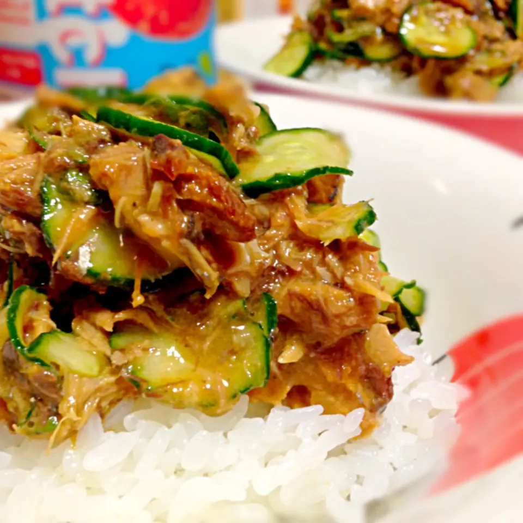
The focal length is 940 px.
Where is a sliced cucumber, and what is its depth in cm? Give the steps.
Position in the image: (199, 360)
Endpoints: (123, 369), (269, 355)
Apparent size = √((269 − 123)² + (369 − 355)²) = 147 px
Actual size ≈ 3.0 cm
Depth = focal length × actual size ÷ apparent size = 940 × 3.0 ÷ 147 = 19.2 cm
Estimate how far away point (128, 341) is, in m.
0.190
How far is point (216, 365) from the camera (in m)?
0.192
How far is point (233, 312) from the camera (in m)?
0.194
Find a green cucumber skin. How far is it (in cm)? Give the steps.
Position in the image: (168, 132)
Endpoints: (98, 110), (239, 170)
Apparent size = √((239 − 98)² + (170 − 110)²) = 153 px
Actual size ≈ 3.0 cm
Depth = focal length × actual size ÷ apparent size = 940 × 3.0 ÷ 153 = 18.4 cm
